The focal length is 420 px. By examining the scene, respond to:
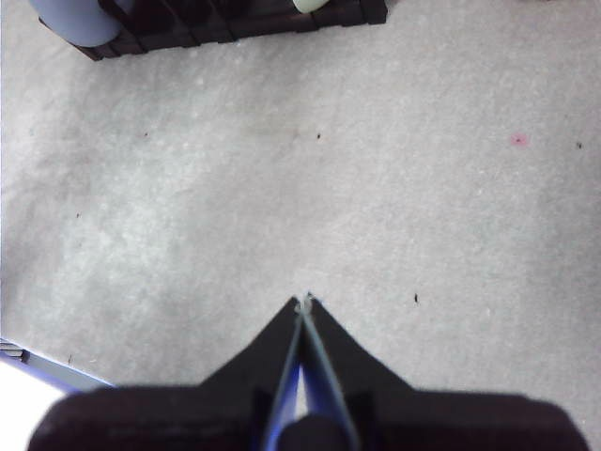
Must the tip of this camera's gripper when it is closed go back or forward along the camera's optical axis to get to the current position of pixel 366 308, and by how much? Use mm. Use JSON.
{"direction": "forward", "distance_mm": 191}

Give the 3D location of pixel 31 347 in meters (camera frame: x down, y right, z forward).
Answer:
(0.132, -0.296, 0.455)

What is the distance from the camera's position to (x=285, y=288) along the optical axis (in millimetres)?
347

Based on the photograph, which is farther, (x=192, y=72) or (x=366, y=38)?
(x=192, y=72)

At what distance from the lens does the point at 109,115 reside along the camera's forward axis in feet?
1.697

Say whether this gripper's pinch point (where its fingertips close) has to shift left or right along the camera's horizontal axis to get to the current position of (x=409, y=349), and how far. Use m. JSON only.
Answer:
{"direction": "right", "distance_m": 0.069}

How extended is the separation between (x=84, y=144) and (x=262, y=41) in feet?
0.840

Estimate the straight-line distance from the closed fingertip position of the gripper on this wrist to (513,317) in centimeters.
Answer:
20.0

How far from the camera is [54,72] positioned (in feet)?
1.977

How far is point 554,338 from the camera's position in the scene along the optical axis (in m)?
0.259

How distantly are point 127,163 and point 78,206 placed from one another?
0.261 feet

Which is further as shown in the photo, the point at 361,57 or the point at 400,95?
the point at 361,57

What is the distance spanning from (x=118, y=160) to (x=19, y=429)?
302 mm

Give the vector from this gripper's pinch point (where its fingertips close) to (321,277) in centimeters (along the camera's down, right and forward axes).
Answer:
(1.3, 1.0, 21.3)

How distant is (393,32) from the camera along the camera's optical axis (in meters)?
0.374

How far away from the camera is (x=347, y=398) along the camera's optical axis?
72 mm

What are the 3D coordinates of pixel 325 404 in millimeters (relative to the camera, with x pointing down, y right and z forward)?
(39, 4, 92)

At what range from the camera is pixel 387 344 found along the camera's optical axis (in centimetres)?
30.1

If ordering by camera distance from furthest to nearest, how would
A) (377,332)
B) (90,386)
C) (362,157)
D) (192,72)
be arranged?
(192,72)
(90,386)
(362,157)
(377,332)

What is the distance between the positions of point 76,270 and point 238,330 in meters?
0.223

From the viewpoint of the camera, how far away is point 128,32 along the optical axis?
488 mm

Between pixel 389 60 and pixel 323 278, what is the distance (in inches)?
7.73

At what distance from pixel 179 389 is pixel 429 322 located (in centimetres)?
26.0

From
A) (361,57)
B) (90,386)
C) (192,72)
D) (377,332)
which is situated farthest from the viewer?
(192,72)

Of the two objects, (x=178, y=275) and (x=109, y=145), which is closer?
(x=178, y=275)

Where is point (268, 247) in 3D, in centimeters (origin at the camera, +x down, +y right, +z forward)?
(2.0, -3.5, 36.5)

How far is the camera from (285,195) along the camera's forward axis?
1.225ft
